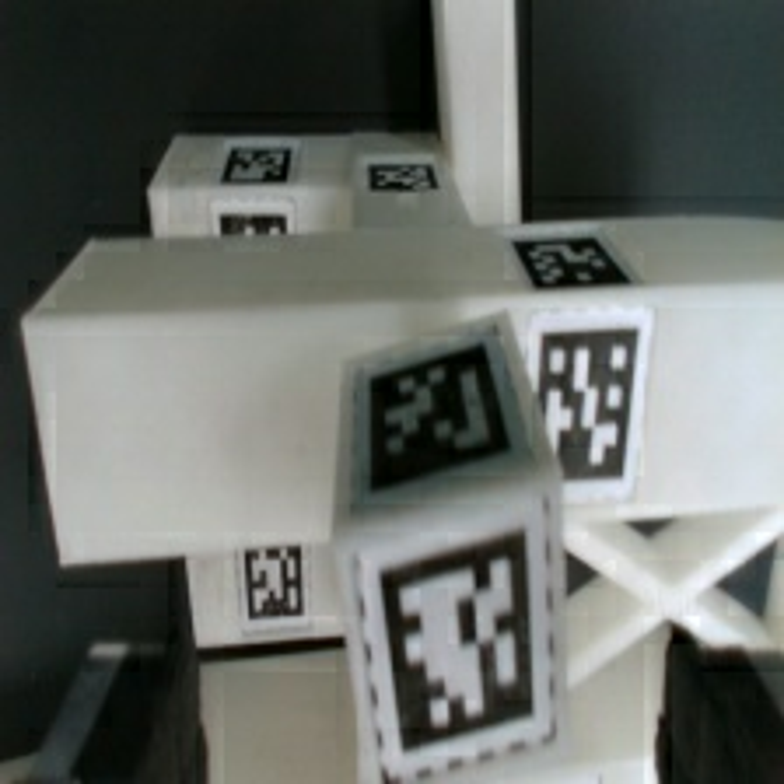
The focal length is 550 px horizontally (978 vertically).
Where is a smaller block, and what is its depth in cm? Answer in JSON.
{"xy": [446, 526], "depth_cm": 7.6}
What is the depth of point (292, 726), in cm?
23.0
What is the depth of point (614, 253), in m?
0.13
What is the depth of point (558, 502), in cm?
7.5
